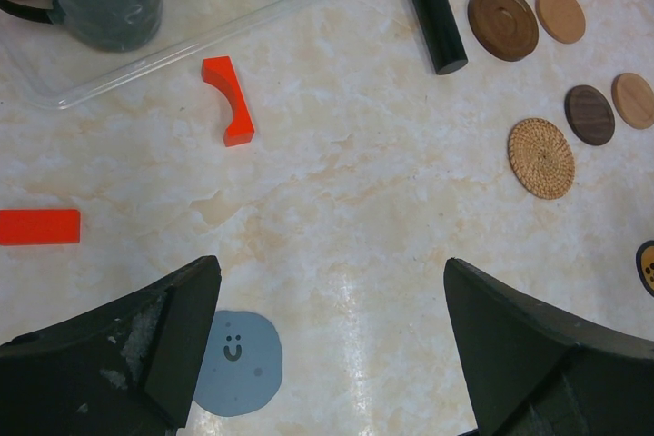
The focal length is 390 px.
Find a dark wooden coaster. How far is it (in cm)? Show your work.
Location: (588, 108)
Opposite edges: (575, 86), (604, 143)
Size in pixels = sqrt((604 - 575)**2 + (143 - 86)**2) = 64 px
Physical size ~ 8.9 cm
Depth = focal length * physical size / size in pixels = 390 * 8.9 / 64 = 54.2 cm
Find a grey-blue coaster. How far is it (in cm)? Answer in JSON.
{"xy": [241, 372], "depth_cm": 32.6}
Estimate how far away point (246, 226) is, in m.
0.353
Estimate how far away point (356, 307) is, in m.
0.374
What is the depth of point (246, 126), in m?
0.346
